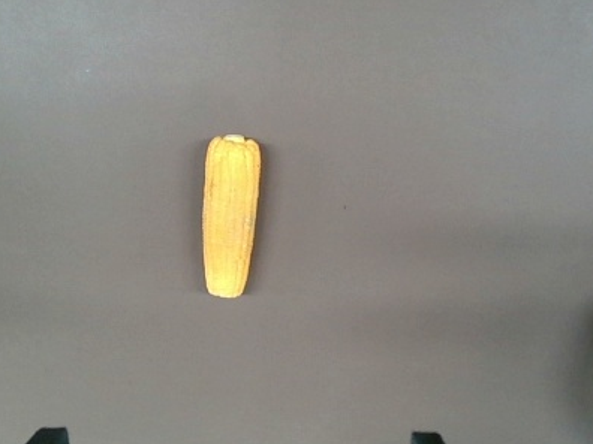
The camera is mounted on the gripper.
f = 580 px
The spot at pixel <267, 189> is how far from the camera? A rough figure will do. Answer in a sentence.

It's roughly 57 centimetres from the lens.

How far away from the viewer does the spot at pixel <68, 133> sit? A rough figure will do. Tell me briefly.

Depth: 56 centimetres.

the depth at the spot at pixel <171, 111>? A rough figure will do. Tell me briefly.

Close to 56 centimetres.

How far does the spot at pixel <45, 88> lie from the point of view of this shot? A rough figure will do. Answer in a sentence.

The depth is 55 centimetres.

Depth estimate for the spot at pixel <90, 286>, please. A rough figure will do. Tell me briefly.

Close to 59 centimetres.

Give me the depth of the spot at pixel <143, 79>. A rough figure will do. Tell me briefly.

Roughly 55 centimetres from the viewpoint.

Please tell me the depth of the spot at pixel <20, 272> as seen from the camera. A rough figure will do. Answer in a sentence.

That's 59 centimetres.

